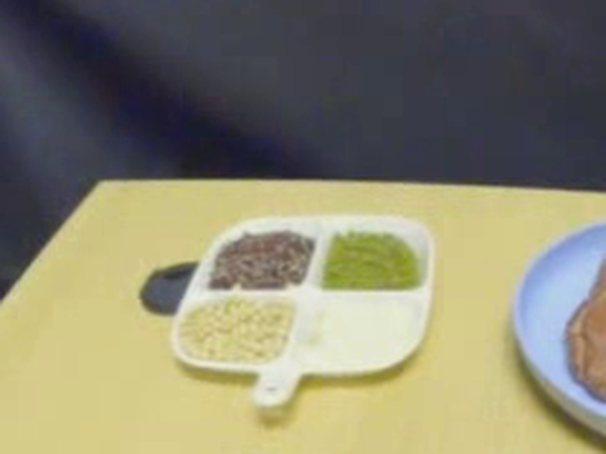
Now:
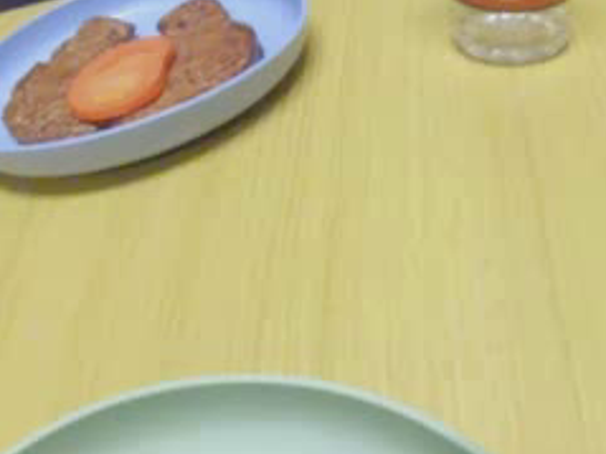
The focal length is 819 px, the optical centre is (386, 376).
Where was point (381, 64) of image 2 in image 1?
out of view
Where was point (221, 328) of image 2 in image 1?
out of view
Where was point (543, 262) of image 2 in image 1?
out of view
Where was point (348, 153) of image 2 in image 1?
out of view
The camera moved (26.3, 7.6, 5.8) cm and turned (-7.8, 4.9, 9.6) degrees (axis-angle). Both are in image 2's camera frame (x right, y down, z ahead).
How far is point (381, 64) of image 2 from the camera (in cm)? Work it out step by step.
Match in image 1: out of view, so can't triangulate
Estimated depth ≈ 39.2 cm
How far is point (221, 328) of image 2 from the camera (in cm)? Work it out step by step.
Match in image 1: out of view, so can't triangulate
Estimated depth ≈ 28.2 cm
